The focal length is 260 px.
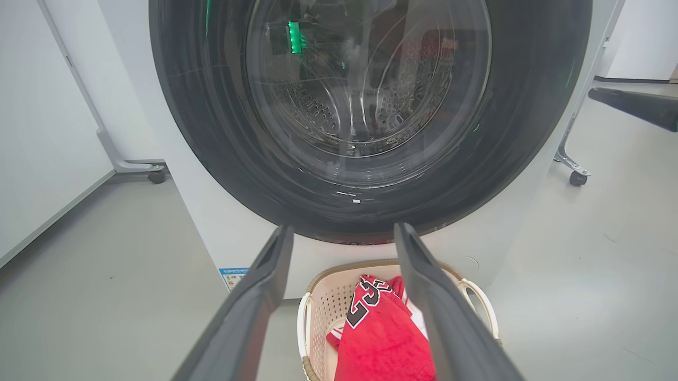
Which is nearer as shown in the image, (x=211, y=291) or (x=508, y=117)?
(x=508, y=117)

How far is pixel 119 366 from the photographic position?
0.41 meters

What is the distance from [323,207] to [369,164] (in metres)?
0.10

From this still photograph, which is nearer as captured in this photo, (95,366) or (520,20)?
(520,20)

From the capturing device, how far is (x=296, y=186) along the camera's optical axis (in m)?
0.38

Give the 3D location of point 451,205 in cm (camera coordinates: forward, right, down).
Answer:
(37.2, 16.1, 0.4)

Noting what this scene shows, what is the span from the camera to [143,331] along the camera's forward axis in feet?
1.51

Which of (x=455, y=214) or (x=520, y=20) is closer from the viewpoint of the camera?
(x=520, y=20)

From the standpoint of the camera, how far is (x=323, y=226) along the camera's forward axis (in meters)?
0.40

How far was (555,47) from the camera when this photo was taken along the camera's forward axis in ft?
0.86

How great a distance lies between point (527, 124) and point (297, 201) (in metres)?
0.32

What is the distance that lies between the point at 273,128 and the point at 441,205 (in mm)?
266

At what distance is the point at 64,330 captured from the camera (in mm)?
435

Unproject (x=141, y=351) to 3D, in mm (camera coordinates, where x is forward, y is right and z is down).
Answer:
(435, -348, 262)

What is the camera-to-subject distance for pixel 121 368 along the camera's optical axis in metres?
0.41

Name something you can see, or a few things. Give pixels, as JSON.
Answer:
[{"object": "washing machine door", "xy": [365, 105]}]

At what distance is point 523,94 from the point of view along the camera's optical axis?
0.981 feet

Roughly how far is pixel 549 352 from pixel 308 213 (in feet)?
1.96
